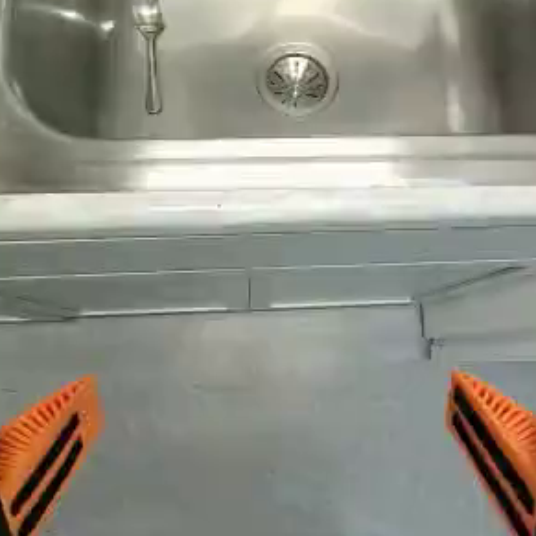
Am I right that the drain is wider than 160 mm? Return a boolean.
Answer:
False
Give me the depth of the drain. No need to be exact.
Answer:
610 mm.
